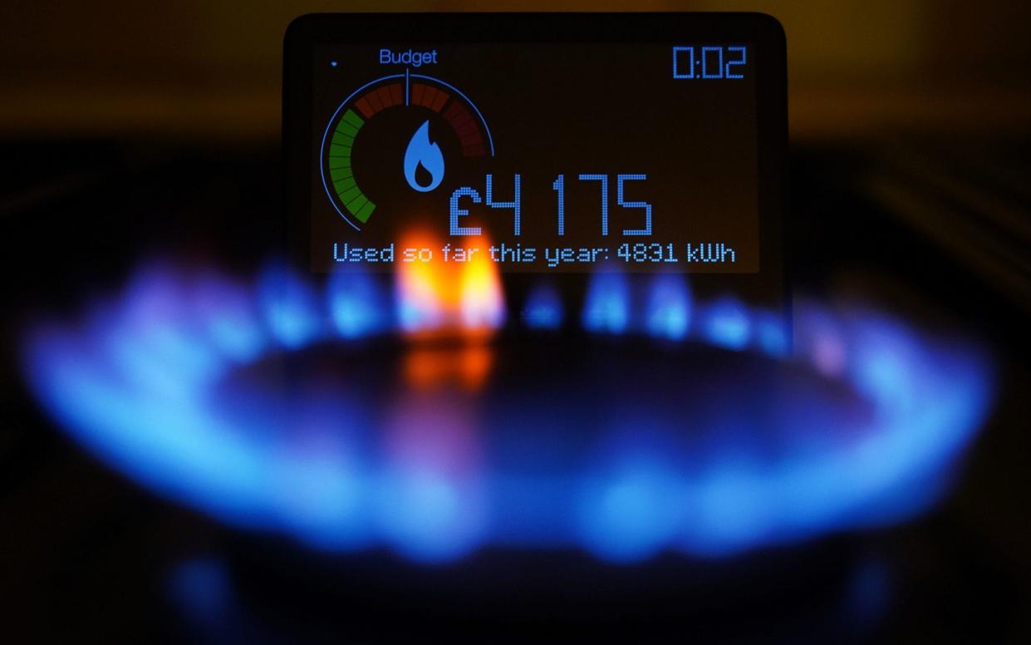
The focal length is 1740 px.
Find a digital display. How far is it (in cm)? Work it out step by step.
Location: (538, 146)
Opposite edges: (295, 146), (782, 150)
Span in the image = sqrt((782 - 295)**2 + (150 - 146)**2) = 487 px
Real span ~ 11.5 cm
Depth = focal length * real span / span in the image = 1740 * 11.5 / 487 = 41.1 cm
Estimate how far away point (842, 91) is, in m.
0.513
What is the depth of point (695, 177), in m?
0.410
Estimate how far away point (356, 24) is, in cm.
41.4
